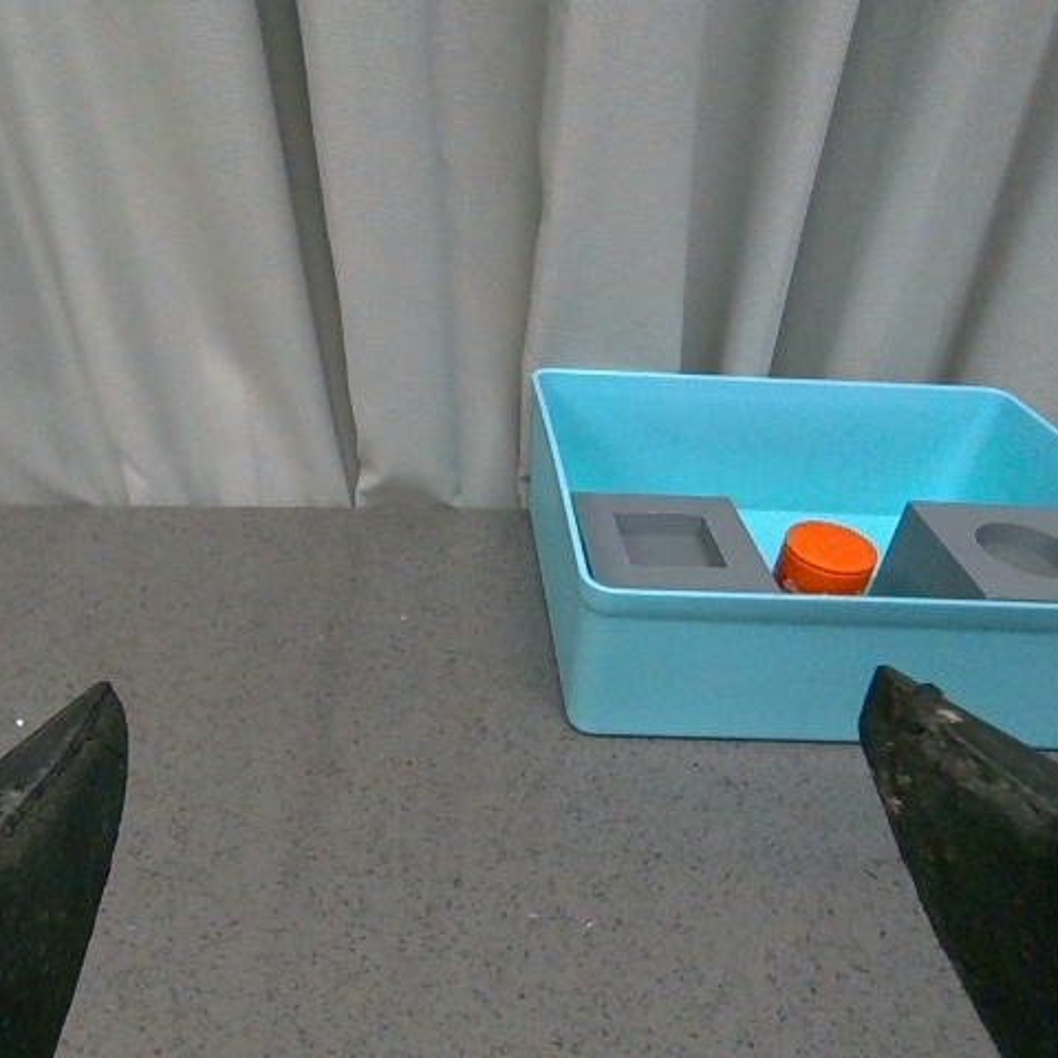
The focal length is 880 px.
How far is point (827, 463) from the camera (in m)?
0.620
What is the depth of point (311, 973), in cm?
34.5
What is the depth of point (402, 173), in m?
0.489
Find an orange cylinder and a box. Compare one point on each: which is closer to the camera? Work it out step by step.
Orange cylinder: at (825, 556), depth: about 48.2 cm
Box: at (693, 662), depth: about 41.4 cm
Compare the depths: 41.4 < 48.2
Closer: box
